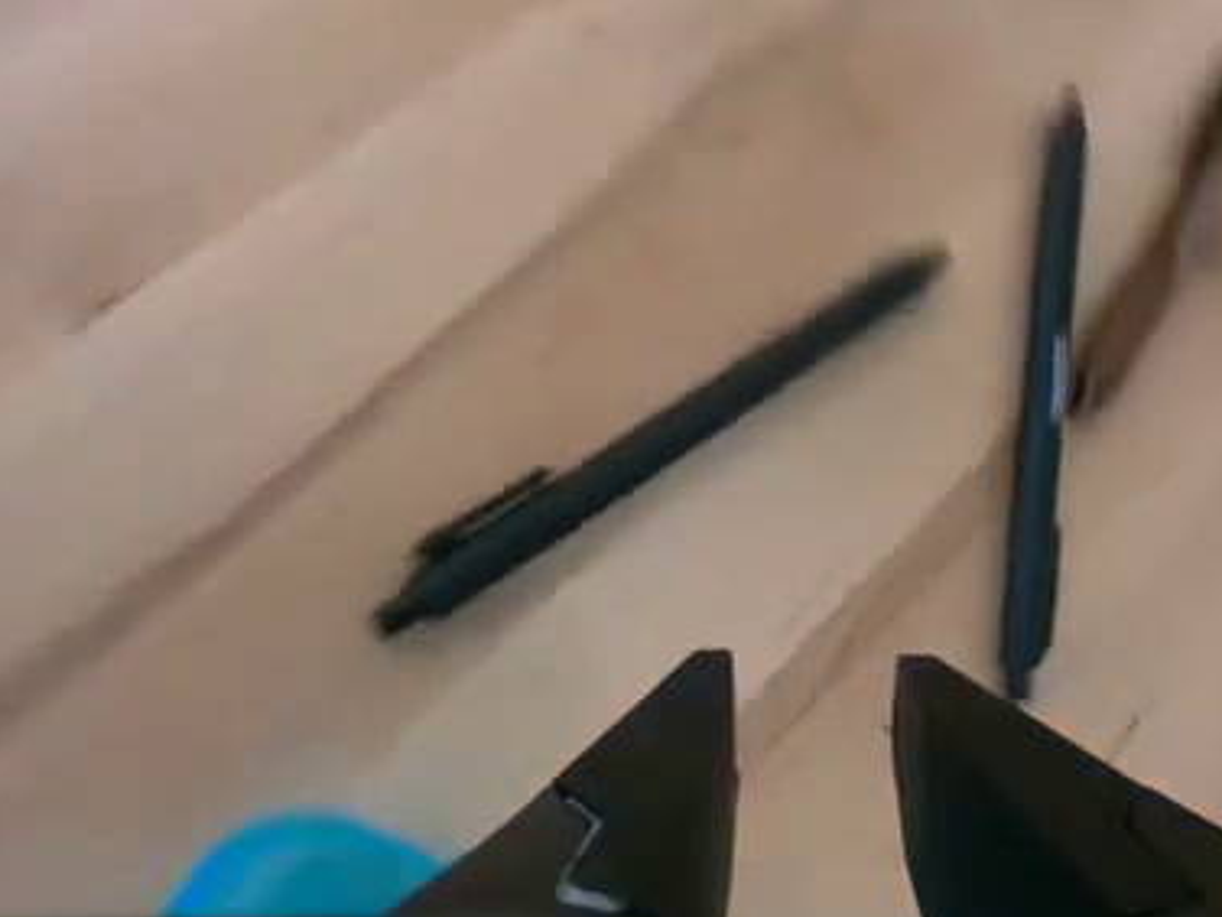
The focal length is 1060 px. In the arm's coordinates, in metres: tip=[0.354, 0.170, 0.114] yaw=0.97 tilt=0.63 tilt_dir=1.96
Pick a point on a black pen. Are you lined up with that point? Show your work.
Black pen: pixel (511, 525)
Where the gripper would land if lowered vertically: (566, 698)
Offset right in the image ≈ -0.013 m
Offset up in the image ≈ 0.033 m
Image right, in the arm's axes = (cos(yaw), sin(yaw)) = (cos(0.97), sin(0.97)) = (0.565, 0.825)
Image up, in the arm's axes = (-sin(yaw), cos(yaw)) = (-0.825, 0.565)
Move = offset right × image right + offset up × image up = -0.013 × (0.565, 0.825) + 0.033 × (-0.825, 0.565) = (-0.035, 0.008) m
Target = tip + move = (0.354, 0.170) + (-0.035, 0.008) = (0.319, 0.178) m
Length of the move = √((-0.035)² + 0.008²) = 0.036 m
Lined up (within 0.02 m)? 0.036 ≥ 0.02, so no
